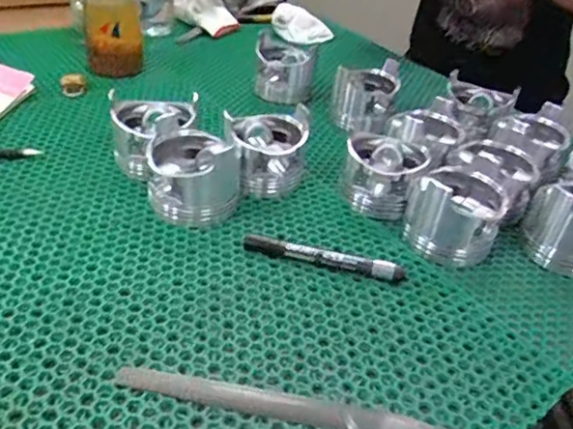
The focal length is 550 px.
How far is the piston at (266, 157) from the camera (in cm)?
57.7
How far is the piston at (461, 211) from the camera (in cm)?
52.5
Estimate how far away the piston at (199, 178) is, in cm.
53.2
